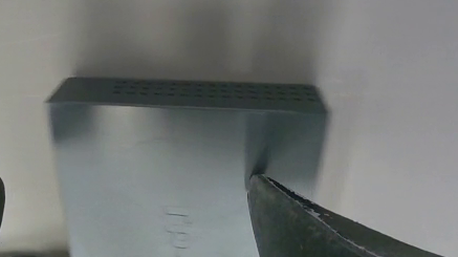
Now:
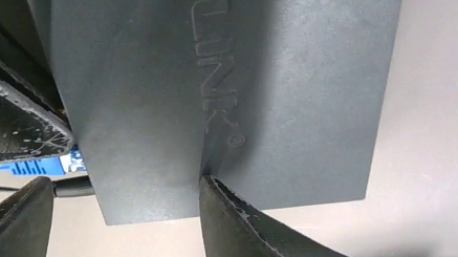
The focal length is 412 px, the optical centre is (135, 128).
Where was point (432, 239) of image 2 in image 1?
out of view
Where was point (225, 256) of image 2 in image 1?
on the gripper
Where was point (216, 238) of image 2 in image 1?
on the gripper
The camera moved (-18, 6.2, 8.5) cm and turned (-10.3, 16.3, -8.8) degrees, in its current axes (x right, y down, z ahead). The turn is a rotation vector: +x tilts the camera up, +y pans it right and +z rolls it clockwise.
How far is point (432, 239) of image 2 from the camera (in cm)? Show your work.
In image 1: out of view, so can't triangulate
Estimated depth ~ 20.1 cm
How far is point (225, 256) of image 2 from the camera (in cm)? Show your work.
In image 1: it moves with the camera, so can't triangulate
Estimated depth ~ 10.9 cm
